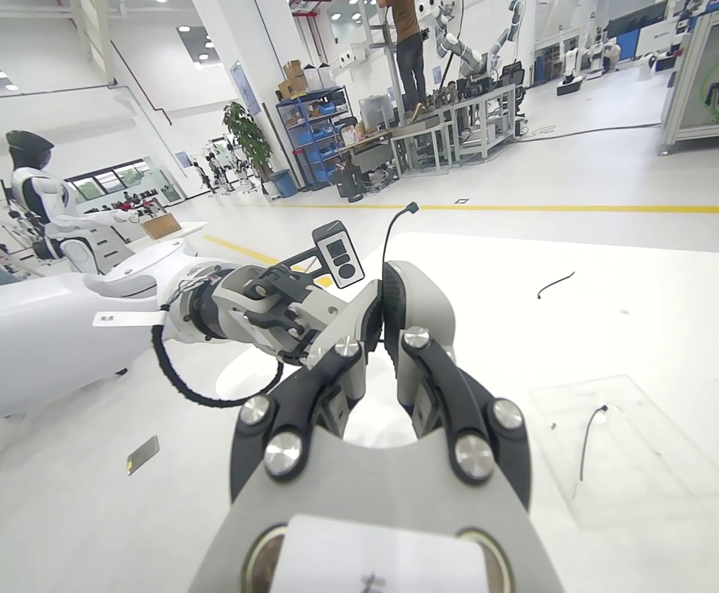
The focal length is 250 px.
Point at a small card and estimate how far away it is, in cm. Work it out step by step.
Location: (326, 555)
Edges: (281, 553), (482, 553)
Apparent size = 482 - 281 = 201 px
True size ~ 3.5 cm
Distance = focal length * true size / apparent size = 250 * 3.5 / 201 = 4.4 cm
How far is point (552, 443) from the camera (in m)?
0.245
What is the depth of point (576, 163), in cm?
266.2
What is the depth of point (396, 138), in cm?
378.5
